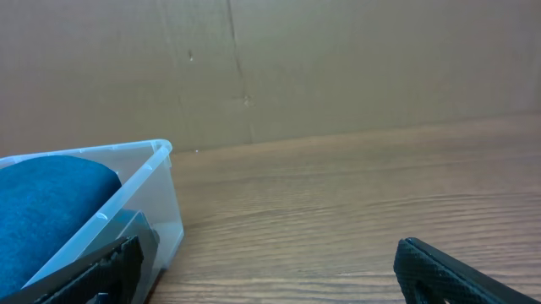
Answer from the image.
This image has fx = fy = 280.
[INFO] the spot at [369, 48] observed depth (metres): 0.556
[INFO] the spot at [421, 50] observed depth (metres): 0.551
[INFO] the spot at [69, 86] observed depth (metres): 0.626
